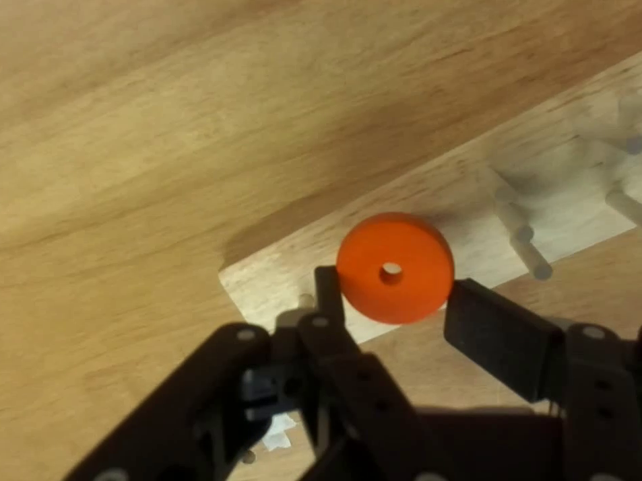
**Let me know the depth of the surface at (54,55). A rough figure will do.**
0.19m.

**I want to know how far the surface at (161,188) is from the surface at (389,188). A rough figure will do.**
0.09m.

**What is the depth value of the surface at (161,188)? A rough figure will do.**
0.20m.

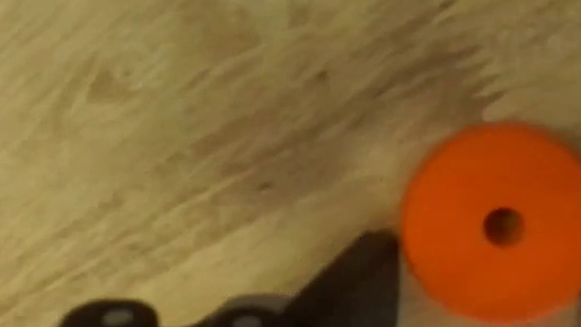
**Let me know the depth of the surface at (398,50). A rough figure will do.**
0.15m.

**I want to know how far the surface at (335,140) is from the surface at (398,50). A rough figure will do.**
0.02m.

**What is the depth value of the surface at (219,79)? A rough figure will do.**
0.16m.

